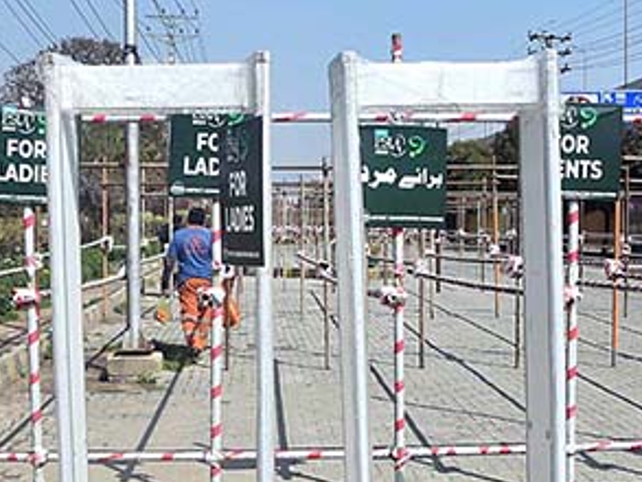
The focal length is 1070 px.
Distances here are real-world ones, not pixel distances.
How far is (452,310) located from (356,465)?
1770cm

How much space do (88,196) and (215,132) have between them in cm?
1897

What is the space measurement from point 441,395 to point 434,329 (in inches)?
270

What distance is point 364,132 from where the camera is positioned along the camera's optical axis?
21.6ft

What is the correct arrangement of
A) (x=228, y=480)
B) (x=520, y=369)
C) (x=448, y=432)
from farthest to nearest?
(x=520, y=369)
(x=448, y=432)
(x=228, y=480)

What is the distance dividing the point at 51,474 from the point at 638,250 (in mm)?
21981

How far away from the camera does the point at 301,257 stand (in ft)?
58.1

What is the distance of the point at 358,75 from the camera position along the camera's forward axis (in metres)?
5.08

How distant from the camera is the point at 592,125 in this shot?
6.49m

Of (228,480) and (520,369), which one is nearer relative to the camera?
(228,480)

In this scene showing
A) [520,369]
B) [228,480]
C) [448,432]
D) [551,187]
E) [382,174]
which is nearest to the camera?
[551,187]

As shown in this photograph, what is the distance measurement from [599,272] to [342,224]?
94.6 ft

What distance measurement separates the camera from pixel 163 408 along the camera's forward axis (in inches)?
449

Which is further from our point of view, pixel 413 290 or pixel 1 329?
pixel 413 290

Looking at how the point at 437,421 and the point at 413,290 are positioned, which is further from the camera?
the point at 413,290

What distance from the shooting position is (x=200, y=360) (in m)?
14.9

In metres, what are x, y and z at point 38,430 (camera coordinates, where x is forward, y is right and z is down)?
(7.46, -1.93, 1.30)

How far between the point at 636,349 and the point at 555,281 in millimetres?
11131

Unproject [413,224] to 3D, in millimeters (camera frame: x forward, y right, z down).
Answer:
(6238, 540, -94)

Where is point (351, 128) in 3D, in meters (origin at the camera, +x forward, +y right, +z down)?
(5.06, 0.15, -0.53)

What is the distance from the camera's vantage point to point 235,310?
581 inches

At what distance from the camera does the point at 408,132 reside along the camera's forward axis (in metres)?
6.37

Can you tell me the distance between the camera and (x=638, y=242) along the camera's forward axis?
22.2 metres
